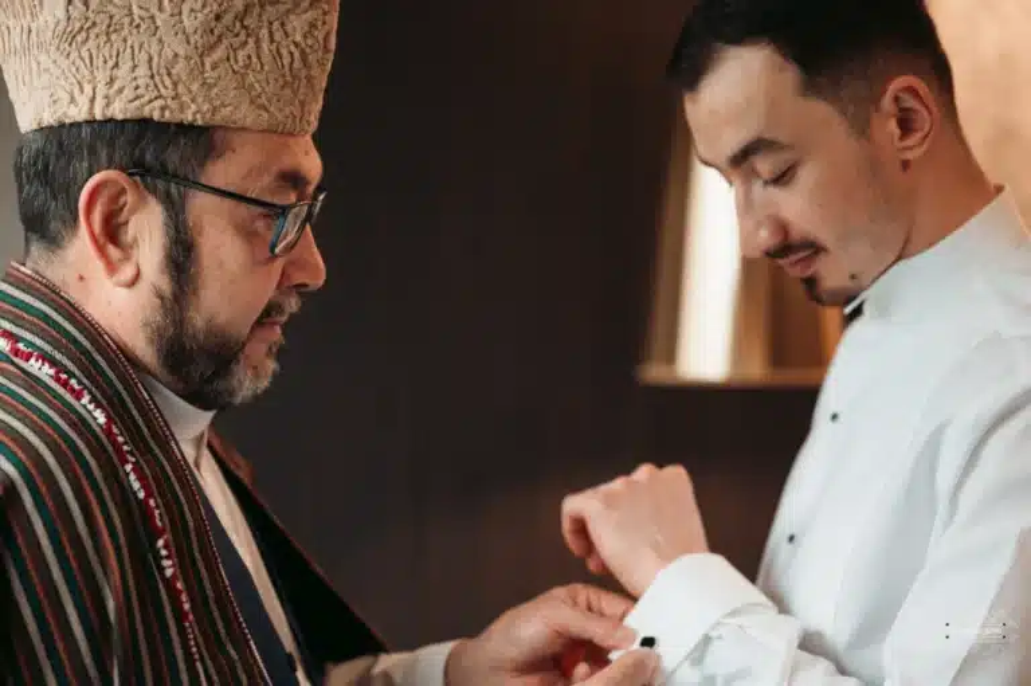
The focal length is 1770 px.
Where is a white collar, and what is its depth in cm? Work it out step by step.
Location: (948, 265)
Endpoints: (863, 317), (1019, 219)
Apparent size = √((1019 − 863)² + (317 − 219)²) = 184 px
True size ≈ 11.0 cm
Distance from the camera = focal length × true size ÷ apparent size = 1770 × 11.0 ÷ 184 = 105.8 cm
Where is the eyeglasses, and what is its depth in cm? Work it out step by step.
Location: (283, 215)
Endpoints: (125, 172), (313, 223)
Apparent size = √((313 − 125)² + (223 − 172)²) = 195 px
True size ≈ 11.8 cm
Distance from the camera = focal length × true size ÷ apparent size = 1770 × 11.8 ÷ 195 = 107.1 cm
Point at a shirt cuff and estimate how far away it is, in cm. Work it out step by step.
Location: (689, 606)
Endpoints: (612, 658), (740, 572)
Apparent size = √((740 − 612)² + (658 − 572)²) = 154 px
True size ≈ 9.2 cm
Distance from the camera = focal length × true size ÷ apparent size = 1770 × 9.2 ÷ 154 = 105.7 cm
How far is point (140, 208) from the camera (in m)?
1.035
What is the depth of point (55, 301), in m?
1.013
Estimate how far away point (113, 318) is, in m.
1.038
